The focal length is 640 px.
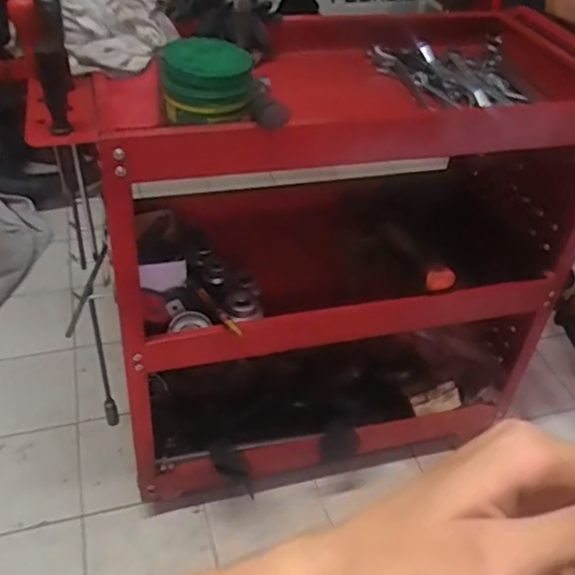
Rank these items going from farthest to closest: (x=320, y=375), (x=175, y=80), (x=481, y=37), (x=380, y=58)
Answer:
(x=320, y=375)
(x=481, y=37)
(x=380, y=58)
(x=175, y=80)

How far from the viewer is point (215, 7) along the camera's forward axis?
0.929m

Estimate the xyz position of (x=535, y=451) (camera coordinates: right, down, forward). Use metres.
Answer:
(0.081, 0.054, 0.210)

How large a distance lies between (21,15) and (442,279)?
2.114 feet

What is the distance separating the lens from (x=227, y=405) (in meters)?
1.232

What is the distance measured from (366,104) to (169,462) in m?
0.717

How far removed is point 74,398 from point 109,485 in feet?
0.693

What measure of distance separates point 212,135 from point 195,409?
649mm

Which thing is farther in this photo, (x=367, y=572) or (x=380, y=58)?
(x=380, y=58)

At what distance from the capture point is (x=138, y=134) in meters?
0.671

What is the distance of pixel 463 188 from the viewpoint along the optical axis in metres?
1.168

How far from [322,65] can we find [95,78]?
0.434 meters

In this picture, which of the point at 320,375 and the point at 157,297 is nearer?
the point at 157,297

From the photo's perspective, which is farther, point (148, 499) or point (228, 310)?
point (148, 499)

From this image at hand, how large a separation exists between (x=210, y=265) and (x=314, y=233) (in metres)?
0.239

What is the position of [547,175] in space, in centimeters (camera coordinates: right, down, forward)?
(44.7, -19.1, 109.3)

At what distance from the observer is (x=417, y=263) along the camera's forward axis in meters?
1.128

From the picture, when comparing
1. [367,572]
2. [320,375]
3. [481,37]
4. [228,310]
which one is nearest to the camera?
[367,572]

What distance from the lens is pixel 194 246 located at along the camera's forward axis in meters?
0.999

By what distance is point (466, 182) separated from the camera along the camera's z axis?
1170mm

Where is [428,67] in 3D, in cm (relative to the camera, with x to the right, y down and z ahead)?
(20.9, -32.6, 94.4)

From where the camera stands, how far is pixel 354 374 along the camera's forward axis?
4.188 feet

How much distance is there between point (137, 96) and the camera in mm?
806
